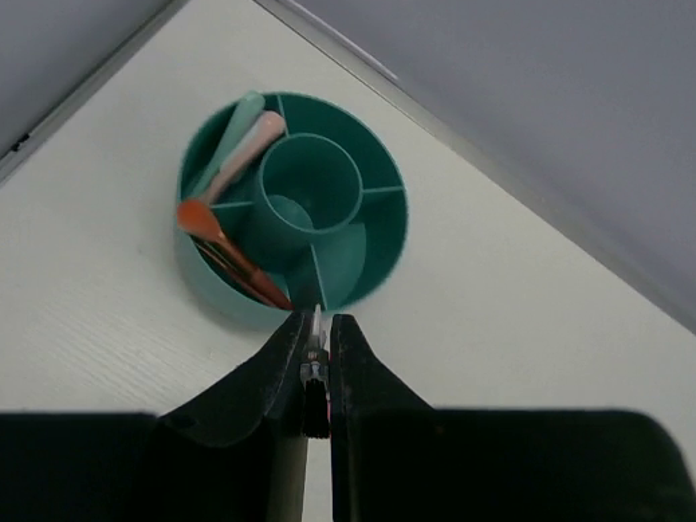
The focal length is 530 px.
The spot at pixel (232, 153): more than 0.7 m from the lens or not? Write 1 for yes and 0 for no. 0
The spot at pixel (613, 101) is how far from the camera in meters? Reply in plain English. Approximately 0.435 m.
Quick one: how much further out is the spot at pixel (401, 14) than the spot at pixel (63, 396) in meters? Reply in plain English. Around 0.135 m deeper.
